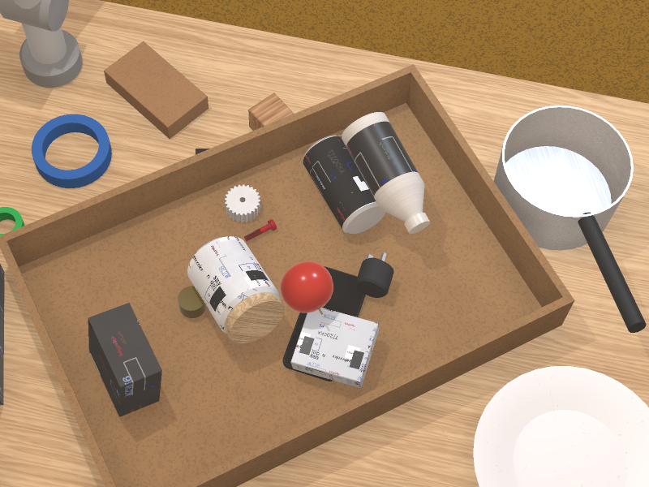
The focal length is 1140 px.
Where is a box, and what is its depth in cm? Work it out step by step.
Pixel: (156, 89)
Edges: (121, 58), (191, 120)
Apparent span = sqrt((191 - 121)**2 + (120 - 58)**2) = 94 px
Actual span ~ 13.8 cm
Depth = focal length * actual span / apparent span = 1140 * 13.8 / 94 = 167.4 cm
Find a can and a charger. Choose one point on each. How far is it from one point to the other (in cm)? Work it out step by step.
Can: at (341, 185), depth ~ 148.3 cm
Charger: at (375, 277), depth ~ 144.3 cm
Gap across the image ~ 12.5 cm
Depth gap = 148.3 - 144.3 = 4.0 cm
Total distance = sqrt(gap across the image**2 + depth gap**2) = sqrt(12.5**2 + 4.0**2) = 13.1 cm
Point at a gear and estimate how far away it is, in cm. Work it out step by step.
Pixel: (242, 203)
Edges: (242, 186), (242, 222)
Apparent span = 222 - 186 = 36 px
Actual span ~ 4.9 cm
Depth = focal length * actual span / apparent span = 1140 * 4.9 / 36 = 155.2 cm
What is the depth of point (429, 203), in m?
1.548
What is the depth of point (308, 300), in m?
1.371
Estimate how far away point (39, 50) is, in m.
1.571
